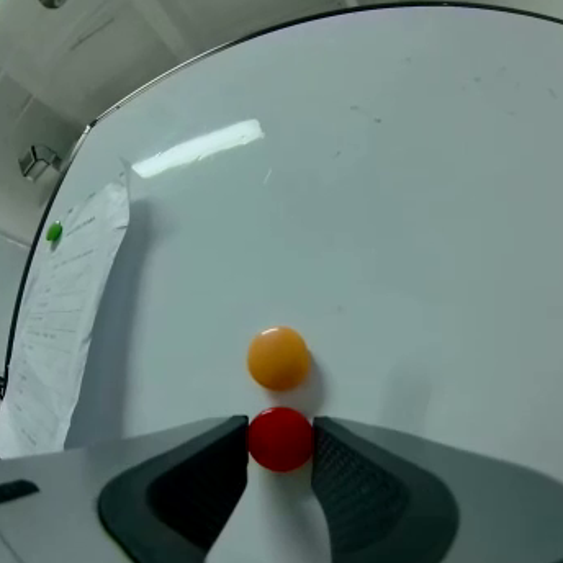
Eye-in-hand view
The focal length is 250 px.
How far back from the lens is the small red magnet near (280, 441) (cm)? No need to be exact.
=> Somewhere near 10cm.
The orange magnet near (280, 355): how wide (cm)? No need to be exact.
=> About 3cm across.
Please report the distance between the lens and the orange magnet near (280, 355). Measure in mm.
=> It's 106mm away.
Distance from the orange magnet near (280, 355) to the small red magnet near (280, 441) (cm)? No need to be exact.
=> Roughly 4cm in a straight line.
